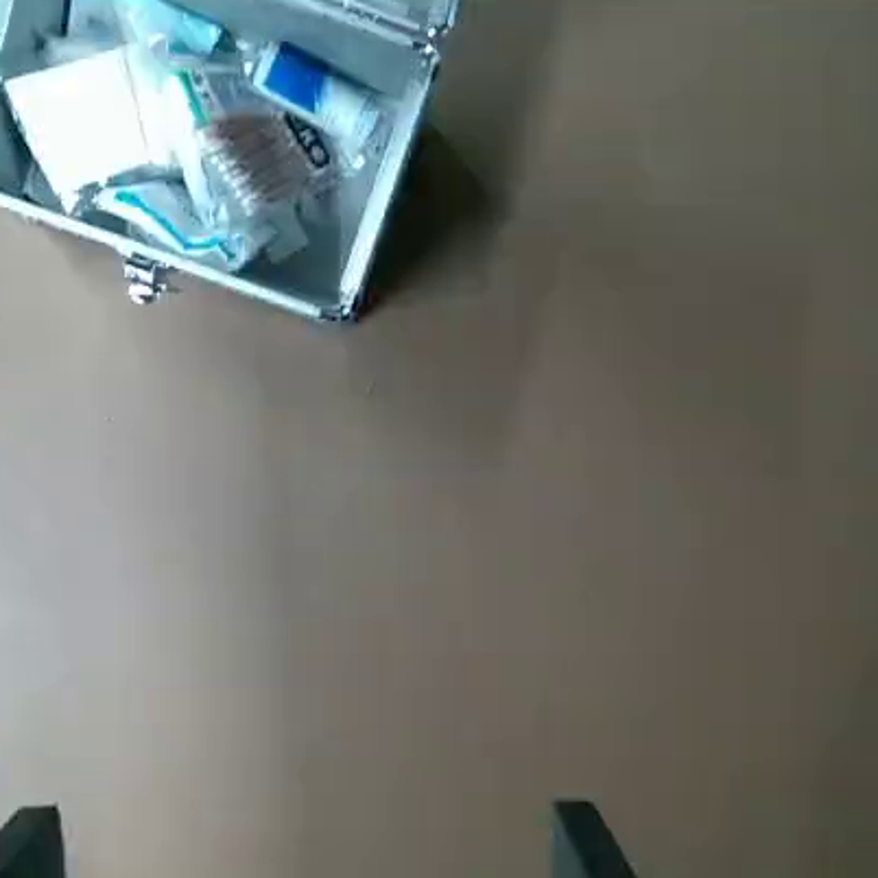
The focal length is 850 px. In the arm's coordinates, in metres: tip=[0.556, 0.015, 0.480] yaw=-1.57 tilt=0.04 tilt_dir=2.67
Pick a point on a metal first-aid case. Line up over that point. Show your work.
Metal first-aid case: at (381, 38)
Going straight down, the gripper lands at: (363, 492)
Gap right in the picture ≈ 0.014 m
Gap up in the picture ≈ 0.269 m
Picture right, in the arm's axes = (cos(yaw), sin(yaw)) = (cos(-1.57), sin(-1.57)) = (0.001, -1.000)
Picture up, in the arm's axes = (-sin(yaw), cos(yaw)) = (1.000, 0.001)
Move = gap right × picture right + gap up × picture up = 0.014 × (0.001, -1.000) + 0.269 × (1.000, 0.001) = (0.269, -0.014) m
New position = tip + move = (0.556, 0.015) + (0.269, -0.014) = (0.825, 0.001) m
Length of the move = √(0.269² + (-0.014)²) = 0.269 m
Already lined up (within 0.02 m)? 0.269 ≥ 0.02, so no
